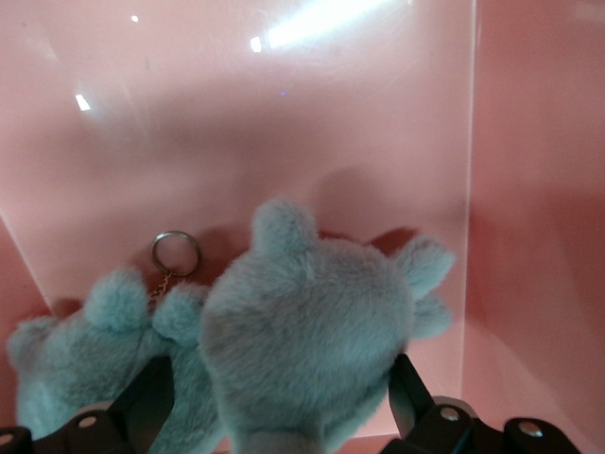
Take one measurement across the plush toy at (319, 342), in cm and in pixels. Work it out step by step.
True size: about 7.2 cm
Opposite edges: (203, 312), (393, 361)
Size in the image = sqrt((393 - 203)^2 + (361 - 312)^2) = 196 px
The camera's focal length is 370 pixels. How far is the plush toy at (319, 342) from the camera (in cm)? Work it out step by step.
Distance = focal length * true size / size in the image = 370 * 7.2 / 196 = 13.6 cm
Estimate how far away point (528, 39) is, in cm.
10.9
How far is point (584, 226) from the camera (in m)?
0.101
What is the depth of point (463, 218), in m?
0.170
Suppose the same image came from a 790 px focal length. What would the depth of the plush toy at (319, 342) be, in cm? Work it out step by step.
Distance = focal length * true size / size in the image = 790 * 7.2 / 196 = 29.0 cm
